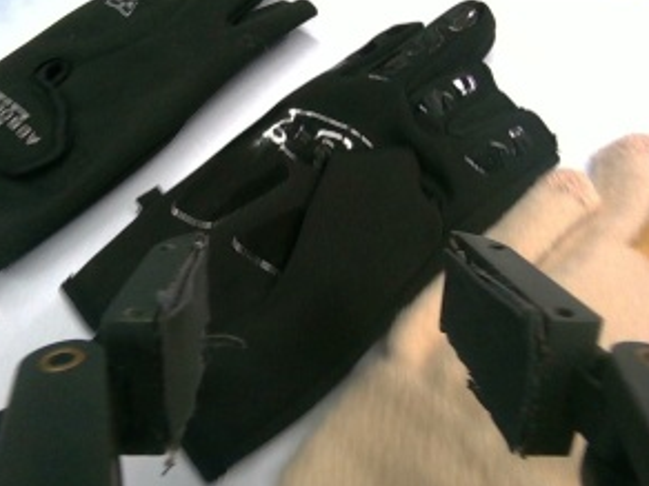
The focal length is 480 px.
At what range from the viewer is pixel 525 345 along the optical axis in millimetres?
73

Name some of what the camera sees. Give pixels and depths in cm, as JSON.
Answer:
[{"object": "cream glove", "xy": [436, 418], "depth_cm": 13.2}, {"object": "black glove", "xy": [338, 198], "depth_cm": 17.2}]

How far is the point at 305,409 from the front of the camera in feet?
0.484

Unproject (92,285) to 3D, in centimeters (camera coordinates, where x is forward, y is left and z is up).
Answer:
(15.9, 7.9, -1.4)

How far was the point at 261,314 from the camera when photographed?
0.151 m

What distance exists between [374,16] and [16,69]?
0.165 metres

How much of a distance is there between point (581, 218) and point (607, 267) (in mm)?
20

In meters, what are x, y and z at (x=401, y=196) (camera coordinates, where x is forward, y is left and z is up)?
(0.173, -0.027, 0.016)

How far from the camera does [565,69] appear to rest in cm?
23.3

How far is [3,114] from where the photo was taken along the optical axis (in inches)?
6.85

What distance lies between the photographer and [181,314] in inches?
2.90

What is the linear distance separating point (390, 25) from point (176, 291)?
0.680 feet

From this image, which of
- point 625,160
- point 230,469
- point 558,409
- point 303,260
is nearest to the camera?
point 558,409

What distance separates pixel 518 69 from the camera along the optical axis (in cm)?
23.1

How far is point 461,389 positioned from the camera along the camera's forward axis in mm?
135

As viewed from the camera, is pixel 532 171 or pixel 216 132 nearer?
pixel 532 171

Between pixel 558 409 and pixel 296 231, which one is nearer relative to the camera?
pixel 558 409

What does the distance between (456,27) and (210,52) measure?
0.105 metres
